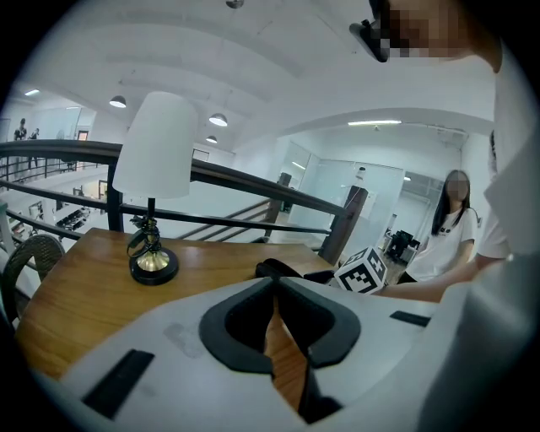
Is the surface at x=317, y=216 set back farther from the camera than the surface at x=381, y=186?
Yes.
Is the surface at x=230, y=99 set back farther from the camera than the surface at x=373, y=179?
Yes.
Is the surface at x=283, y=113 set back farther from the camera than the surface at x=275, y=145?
No.
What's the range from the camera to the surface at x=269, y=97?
Looks like 2.82 m.
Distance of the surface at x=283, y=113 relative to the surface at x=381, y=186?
About 2.73 m.
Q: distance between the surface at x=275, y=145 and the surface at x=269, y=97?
They're about 1.56 m apart.
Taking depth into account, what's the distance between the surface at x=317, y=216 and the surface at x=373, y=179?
It comes to 1.78 m.
